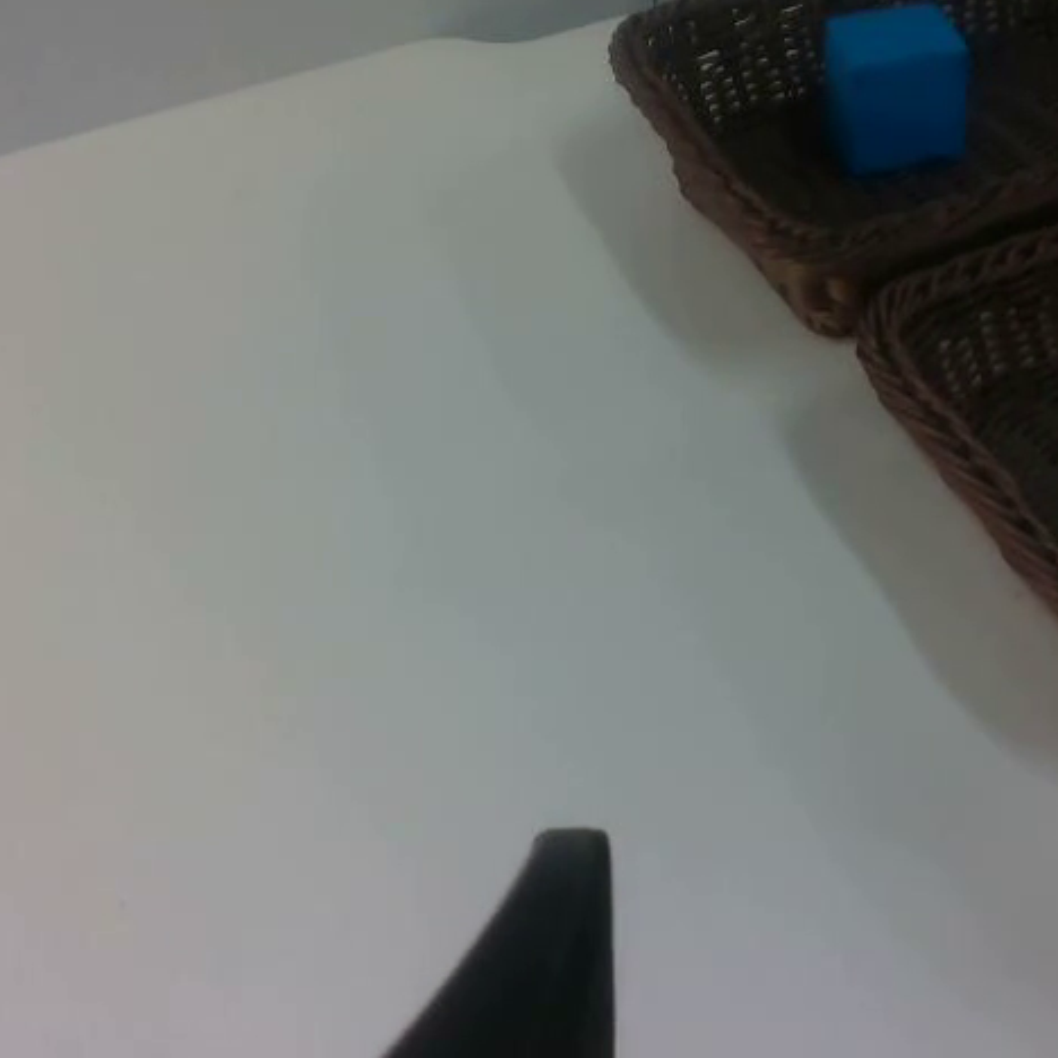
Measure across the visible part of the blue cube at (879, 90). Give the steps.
Actual span ≈ 5.9 cm
Edge pixels: (826, 98), (967, 78)
Span in the image = √((967 − 826)² + (98 − 78)²) = 142 px
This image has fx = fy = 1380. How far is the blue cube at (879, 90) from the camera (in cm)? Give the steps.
Distance = focal length × actual span ÷ span in the image = 1380 × 5.9 ÷ 142 = 57.3 cm
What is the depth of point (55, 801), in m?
0.451
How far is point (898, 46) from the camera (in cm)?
58.0
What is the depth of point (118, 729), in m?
0.468
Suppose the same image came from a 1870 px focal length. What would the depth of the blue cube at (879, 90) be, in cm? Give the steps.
Distance = focal length × actual span ÷ span in the image = 1870 × 5.9 ÷ 142 = 77.7 cm
